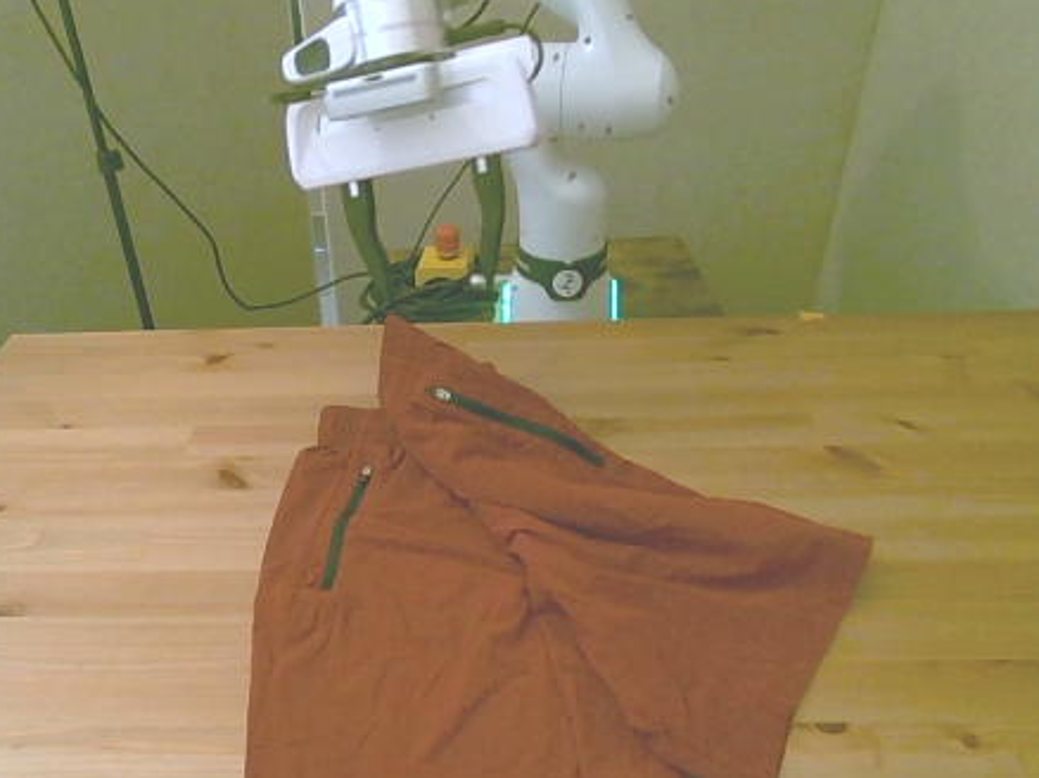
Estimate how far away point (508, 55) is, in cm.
68.4
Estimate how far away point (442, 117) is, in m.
0.704
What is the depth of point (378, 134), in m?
0.722
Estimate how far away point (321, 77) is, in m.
0.718
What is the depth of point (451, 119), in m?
0.702
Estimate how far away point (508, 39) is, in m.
0.689
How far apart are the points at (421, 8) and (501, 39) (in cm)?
6.3
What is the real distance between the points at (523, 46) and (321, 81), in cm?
15.6
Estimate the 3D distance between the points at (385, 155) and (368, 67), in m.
0.066
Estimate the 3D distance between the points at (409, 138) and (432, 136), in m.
0.019
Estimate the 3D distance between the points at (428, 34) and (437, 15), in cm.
1.9
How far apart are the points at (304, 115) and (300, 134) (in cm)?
1.5
